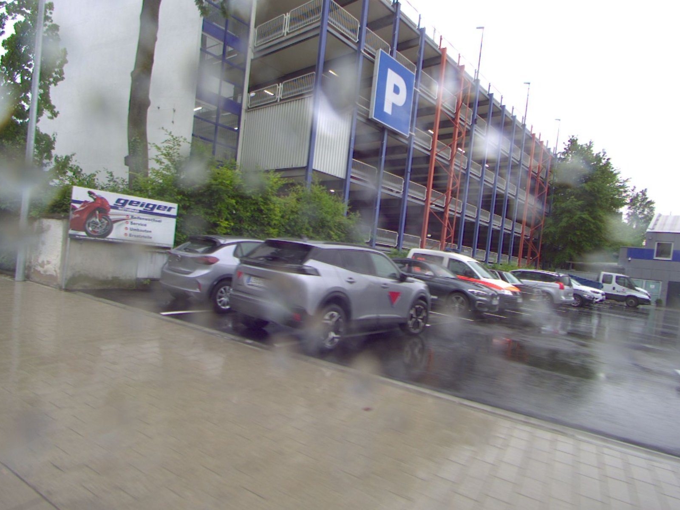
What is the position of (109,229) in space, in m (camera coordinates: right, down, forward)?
(-4.88, -0.52, 8.79)

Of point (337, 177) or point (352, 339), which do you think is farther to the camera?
point (337, 177)

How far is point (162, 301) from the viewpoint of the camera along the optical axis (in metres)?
8.25

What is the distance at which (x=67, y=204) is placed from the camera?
29.2 ft

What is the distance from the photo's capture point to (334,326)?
600 cm

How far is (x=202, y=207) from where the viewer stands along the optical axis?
11.2 meters

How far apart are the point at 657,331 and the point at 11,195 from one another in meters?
44.9

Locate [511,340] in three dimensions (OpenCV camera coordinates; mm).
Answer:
(3536, 1690, 8662)

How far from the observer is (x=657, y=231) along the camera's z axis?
122ft

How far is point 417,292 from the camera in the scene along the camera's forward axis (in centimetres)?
783

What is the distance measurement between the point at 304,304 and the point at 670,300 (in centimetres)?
4204

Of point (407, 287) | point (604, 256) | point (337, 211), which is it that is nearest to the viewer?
point (407, 287)

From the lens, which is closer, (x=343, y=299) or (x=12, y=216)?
(x=343, y=299)

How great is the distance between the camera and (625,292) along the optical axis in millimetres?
30328

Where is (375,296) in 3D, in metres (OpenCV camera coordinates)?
(0.58, 0.65, 6.82)

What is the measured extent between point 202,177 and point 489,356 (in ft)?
26.5

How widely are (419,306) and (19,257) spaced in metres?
8.27

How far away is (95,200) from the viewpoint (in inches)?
337

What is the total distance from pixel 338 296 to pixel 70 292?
5.82 m

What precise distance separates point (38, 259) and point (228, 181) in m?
4.55

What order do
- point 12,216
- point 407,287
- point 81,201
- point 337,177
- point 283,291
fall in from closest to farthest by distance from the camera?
point 283,291 < point 407,287 < point 81,201 < point 12,216 < point 337,177

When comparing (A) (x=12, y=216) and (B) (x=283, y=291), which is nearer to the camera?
(B) (x=283, y=291)

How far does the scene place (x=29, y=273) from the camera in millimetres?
8824
